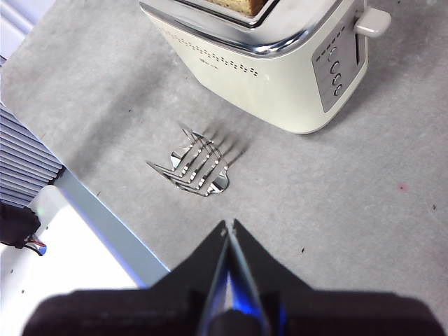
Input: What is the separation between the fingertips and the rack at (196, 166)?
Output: 0.356 metres
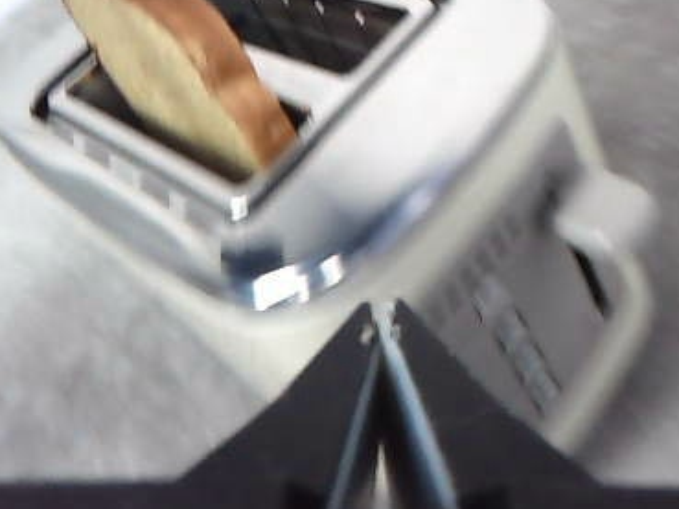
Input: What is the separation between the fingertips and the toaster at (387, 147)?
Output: 0.127 metres
